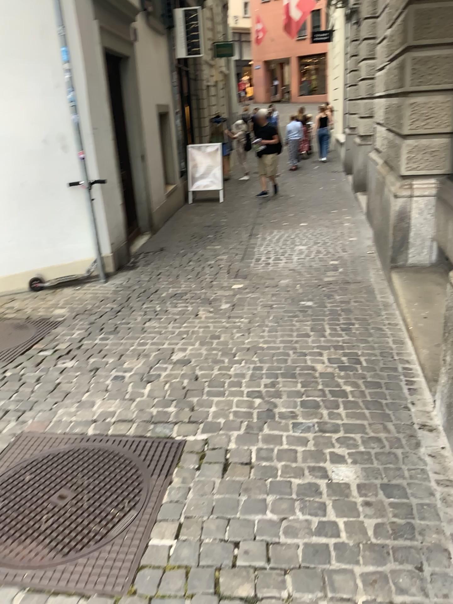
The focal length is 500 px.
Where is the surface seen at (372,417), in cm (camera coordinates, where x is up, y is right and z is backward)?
(-58, 69, -237)

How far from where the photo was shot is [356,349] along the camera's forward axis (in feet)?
10.3

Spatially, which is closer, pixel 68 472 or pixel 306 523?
pixel 306 523

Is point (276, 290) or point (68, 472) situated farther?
point (276, 290)

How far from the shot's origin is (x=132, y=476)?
204 cm

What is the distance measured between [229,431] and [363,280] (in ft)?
8.71

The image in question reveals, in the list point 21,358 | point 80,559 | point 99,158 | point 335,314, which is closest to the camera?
point 80,559

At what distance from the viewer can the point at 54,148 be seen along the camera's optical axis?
4562 millimetres

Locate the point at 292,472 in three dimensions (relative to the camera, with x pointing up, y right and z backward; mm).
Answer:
(-704, 268, -2006)

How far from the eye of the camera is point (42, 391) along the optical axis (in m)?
2.79

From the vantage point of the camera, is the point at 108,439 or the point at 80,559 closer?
the point at 80,559

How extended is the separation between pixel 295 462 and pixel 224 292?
246cm

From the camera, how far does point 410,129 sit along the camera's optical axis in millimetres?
3934

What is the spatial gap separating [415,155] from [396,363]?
6.16 ft

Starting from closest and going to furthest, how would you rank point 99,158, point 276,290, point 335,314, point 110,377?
point 110,377 → point 335,314 → point 276,290 → point 99,158

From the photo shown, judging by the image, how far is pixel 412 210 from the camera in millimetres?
4082

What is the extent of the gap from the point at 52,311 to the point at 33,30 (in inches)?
93.2

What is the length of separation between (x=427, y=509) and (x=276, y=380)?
45.2 inches

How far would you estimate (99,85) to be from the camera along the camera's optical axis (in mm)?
4824

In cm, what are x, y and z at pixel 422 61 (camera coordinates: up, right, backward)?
(176, 148, -378)

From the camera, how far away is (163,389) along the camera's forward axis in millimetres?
2750

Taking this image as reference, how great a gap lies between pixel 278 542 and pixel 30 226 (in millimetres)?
3825

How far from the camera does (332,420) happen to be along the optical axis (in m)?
2.37
